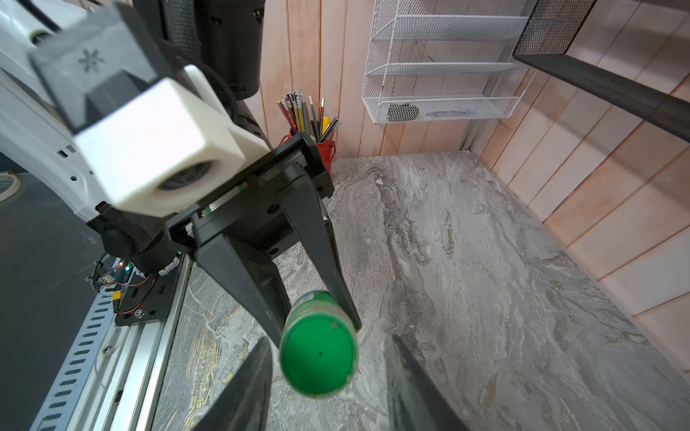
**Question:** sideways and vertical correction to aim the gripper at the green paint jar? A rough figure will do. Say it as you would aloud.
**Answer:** left: five millimetres and down: zero millimetres

